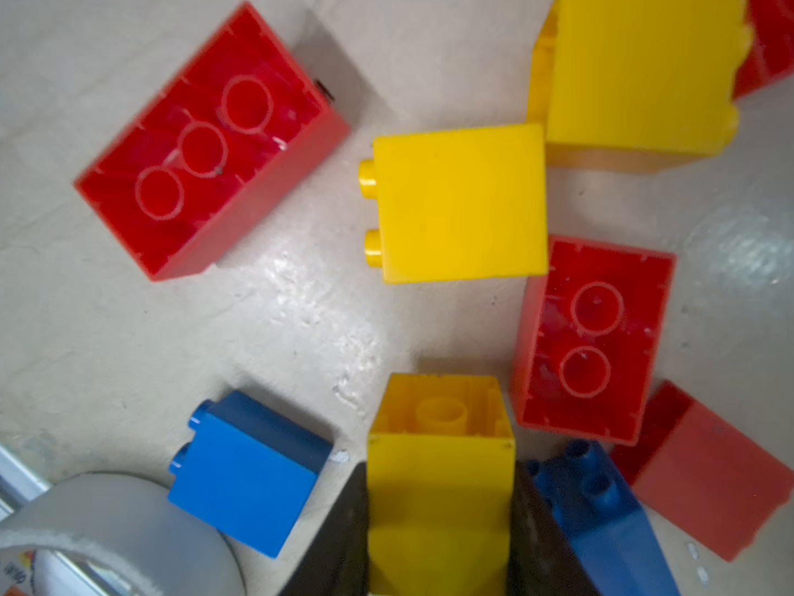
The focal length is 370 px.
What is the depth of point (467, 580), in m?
0.082
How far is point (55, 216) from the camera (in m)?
0.123
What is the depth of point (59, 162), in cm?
12.1
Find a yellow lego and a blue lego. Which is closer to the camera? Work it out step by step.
Yellow lego: at (440, 501), depth ~ 8.1 cm
Blue lego: at (251, 469), depth ~ 11.4 cm
Comparison: 8.1 < 11.4
Answer: yellow lego
